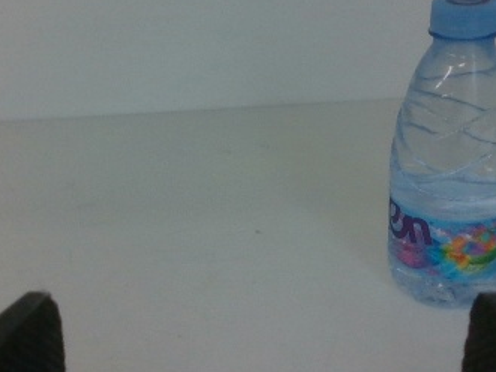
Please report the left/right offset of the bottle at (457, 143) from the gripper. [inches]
Right 4.2 in.
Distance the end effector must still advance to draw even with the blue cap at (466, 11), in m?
0.217 m.
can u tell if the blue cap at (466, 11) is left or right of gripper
Right.
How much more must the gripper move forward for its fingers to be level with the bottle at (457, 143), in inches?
8.5 in.
